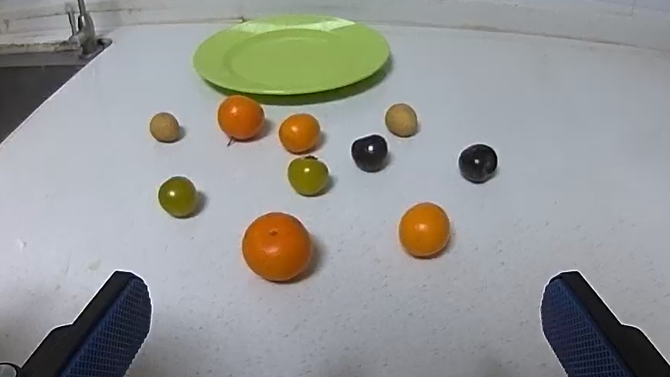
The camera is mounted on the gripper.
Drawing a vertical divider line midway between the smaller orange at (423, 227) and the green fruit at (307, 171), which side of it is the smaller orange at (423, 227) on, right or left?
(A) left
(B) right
(B)
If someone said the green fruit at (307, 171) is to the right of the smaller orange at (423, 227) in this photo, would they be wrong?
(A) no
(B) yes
(B)
